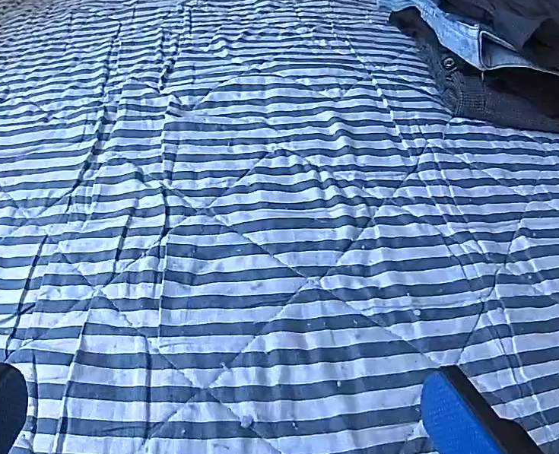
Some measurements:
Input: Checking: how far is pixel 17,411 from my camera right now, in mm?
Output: 95 mm.
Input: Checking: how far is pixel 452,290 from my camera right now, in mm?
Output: 302 mm.
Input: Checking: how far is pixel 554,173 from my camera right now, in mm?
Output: 401 mm.
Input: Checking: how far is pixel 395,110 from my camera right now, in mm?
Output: 446 mm.
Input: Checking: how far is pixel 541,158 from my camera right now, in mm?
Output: 415 mm.
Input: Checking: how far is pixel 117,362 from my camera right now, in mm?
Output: 256 mm.
